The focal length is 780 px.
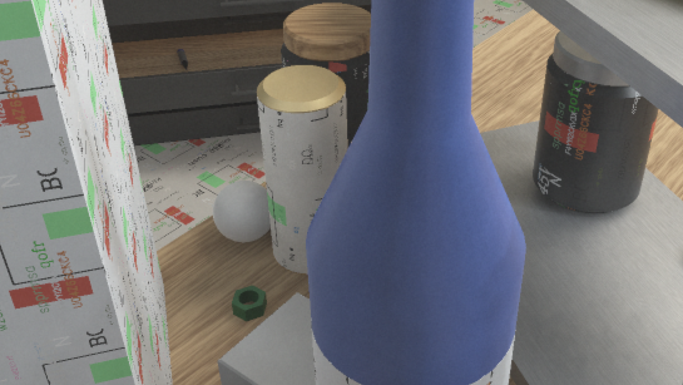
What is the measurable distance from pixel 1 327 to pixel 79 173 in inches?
2.40

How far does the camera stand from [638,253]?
1.684ft

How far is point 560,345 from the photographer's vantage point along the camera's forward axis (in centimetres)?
45.4

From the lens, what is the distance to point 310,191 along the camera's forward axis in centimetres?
48.2

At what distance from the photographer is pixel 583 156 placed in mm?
516

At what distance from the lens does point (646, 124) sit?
0.50 meters

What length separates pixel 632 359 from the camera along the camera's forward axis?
444 mm

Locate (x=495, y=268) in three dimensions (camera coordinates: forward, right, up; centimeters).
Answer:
(24.7, 4.9, -2.4)

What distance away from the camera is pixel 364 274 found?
24.4 centimetres

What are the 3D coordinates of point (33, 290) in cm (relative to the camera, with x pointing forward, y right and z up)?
(24.9, -9.4, -3.0)

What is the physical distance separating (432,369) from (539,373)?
0.20m

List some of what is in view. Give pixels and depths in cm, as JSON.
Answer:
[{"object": "can", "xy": [300, 152], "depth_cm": 46.5}, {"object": "bottle", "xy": [416, 217], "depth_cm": 23.4}]

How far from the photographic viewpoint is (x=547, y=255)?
51.6 centimetres
